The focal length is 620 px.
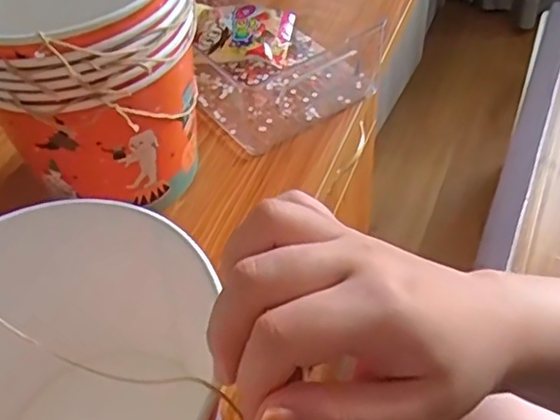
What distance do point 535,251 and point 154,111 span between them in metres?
0.623

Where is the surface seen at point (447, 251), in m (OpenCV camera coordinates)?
(0.408, 0.099, 1.543)

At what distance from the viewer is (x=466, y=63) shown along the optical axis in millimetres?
1615

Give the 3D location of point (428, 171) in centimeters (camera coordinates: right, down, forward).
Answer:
(37.9, -10.0, 160.4)

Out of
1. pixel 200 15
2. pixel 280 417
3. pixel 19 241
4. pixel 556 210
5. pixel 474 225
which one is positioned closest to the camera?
pixel 280 417

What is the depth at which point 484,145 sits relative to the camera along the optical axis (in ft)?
5.076

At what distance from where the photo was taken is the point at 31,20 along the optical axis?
19.95 inches

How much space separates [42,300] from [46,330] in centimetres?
1.7

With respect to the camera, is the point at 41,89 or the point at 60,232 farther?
the point at 41,89

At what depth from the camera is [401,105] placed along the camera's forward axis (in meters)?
1.562

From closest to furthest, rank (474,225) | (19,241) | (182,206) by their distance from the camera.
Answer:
1. (19,241)
2. (182,206)
3. (474,225)

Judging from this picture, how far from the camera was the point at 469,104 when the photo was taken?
156.9 centimetres

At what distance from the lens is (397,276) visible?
0.233 metres

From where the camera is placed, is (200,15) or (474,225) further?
(474,225)

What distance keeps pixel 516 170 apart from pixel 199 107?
0.641m

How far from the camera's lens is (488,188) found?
153.9 cm

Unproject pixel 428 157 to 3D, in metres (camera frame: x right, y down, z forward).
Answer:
(0.377, -0.135, 1.591)

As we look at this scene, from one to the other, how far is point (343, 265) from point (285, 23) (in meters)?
0.435

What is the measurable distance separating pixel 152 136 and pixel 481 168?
49.52 inches

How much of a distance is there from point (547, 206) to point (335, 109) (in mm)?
488

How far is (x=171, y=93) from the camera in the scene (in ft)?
1.407

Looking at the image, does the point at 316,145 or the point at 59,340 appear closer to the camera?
the point at 59,340

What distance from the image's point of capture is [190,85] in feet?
1.495
